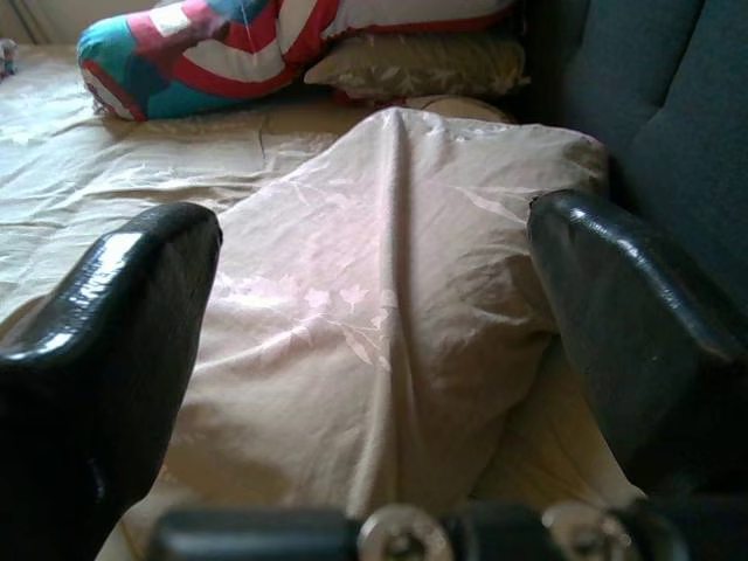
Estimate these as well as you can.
<question>Guess how far the pillow at column 482, row 64 is from the lens. Report lengths in centimeters.</question>
<answer>87.3</answer>
<question>How long is the pillow at column 482, row 64 physically (centimeters)?</question>
<answer>39.7</answer>
